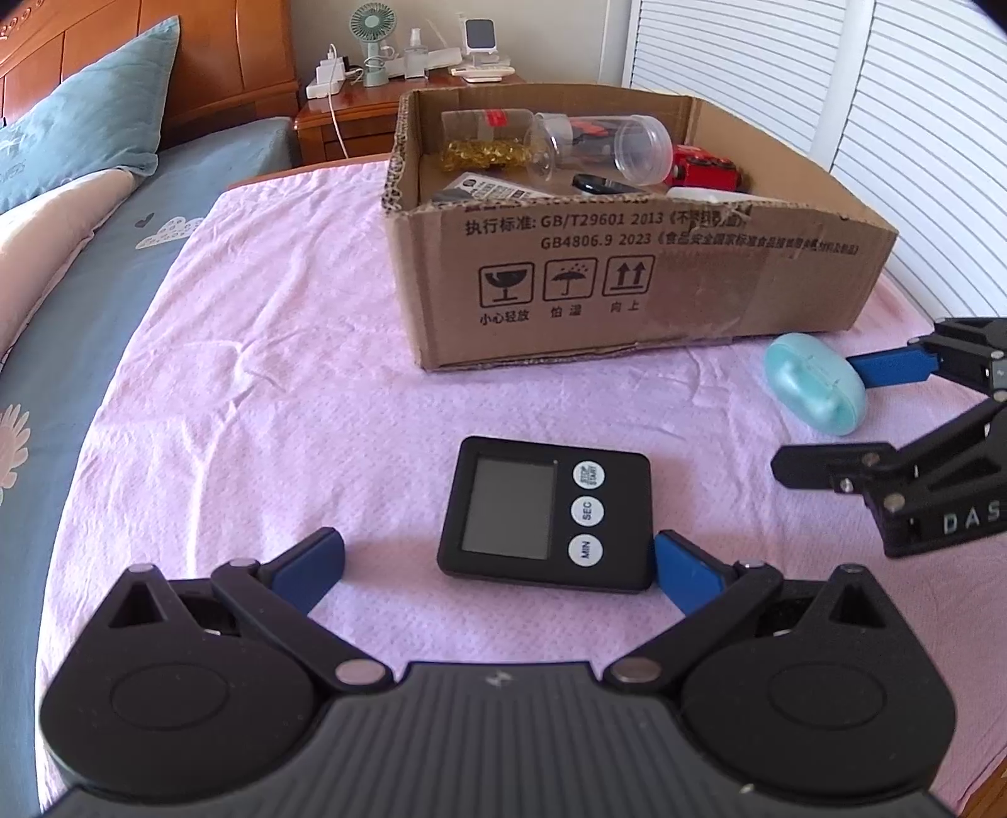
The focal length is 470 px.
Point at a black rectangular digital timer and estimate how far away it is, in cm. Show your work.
Location: (533, 512)
Opposite edges: (448, 504), (652, 525)
Span in the image = √((652 - 448)² + (525 - 504)²) = 205 px
Physical span ≈ 6.8 cm
Depth = focal length · physical span / span in the image = 470 · 6.8 / 205 = 15.6 cm
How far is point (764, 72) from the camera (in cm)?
53.8
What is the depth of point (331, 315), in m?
0.224
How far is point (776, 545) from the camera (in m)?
0.151
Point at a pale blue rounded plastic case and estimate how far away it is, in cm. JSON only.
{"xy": [809, 376], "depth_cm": 18.2}
